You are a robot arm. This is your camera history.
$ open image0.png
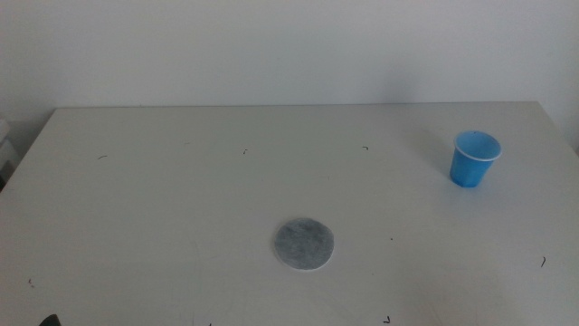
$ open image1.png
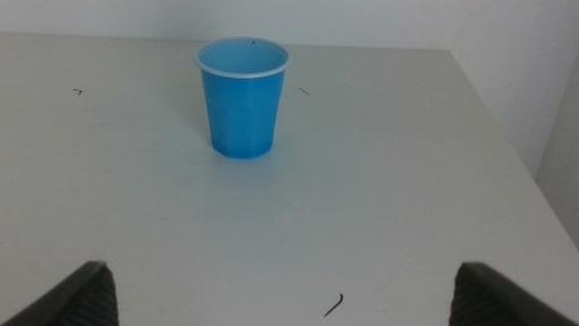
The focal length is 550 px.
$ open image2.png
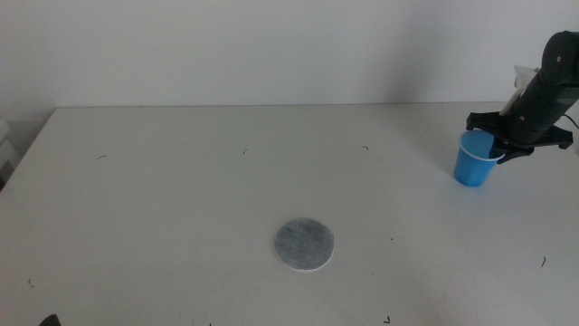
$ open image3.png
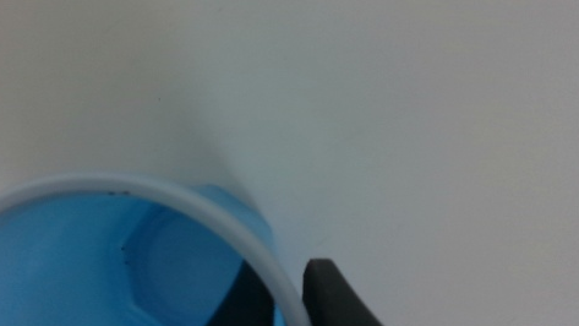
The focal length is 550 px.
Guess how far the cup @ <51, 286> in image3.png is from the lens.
The camera is separated from the cup @ <51, 286> in image3.png by 15.9 centimeters.
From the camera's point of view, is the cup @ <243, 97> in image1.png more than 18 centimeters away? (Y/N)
Y
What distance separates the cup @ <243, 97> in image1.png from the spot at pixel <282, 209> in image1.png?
The segment joining the cup @ <243, 97> in image1.png and the spot at pixel <282, 209> in image1.png has a length of 8.3 centimeters.
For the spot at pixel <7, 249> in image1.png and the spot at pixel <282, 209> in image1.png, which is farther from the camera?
Given the spot at pixel <7, 249> in image1.png and the spot at pixel <282, 209> in image1.png, the farther one from the lens is the spot at pixel <282, 209> in image1.png.
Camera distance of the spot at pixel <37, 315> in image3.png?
Judging by eye, the spot at pixel <37, 315> in image3.png is 15.5 centimeters from the camera.
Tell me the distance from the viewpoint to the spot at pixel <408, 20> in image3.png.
The distance between the lens and the spot at pixel <408, 20> in image3.png is 16.5 centimeters.
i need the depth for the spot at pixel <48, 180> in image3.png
The spot at pixel <48, 180> in image3.png sits 17.4 centimeters from the camera.
